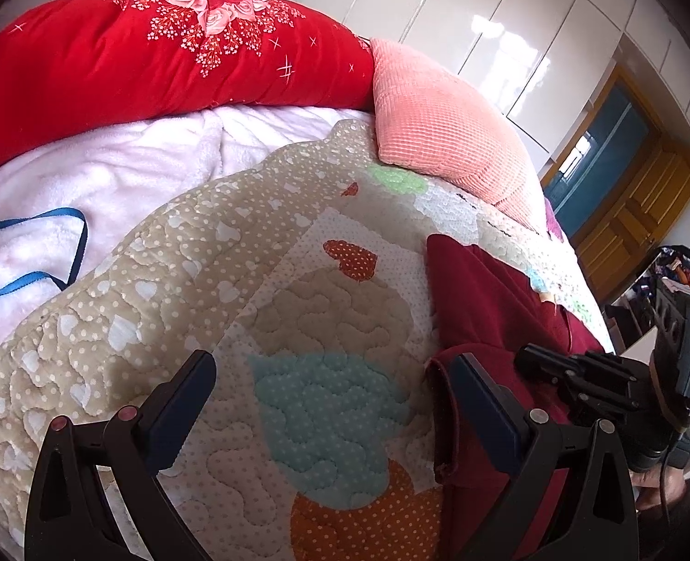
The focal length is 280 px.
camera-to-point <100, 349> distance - 0.097 meters
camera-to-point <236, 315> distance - 0.149 meters
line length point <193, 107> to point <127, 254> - 0.247 meters
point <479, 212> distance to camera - 0.404 meters
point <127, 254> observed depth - 0.132 meters
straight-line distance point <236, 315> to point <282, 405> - 0.055 meters
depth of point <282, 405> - 0.130 meters
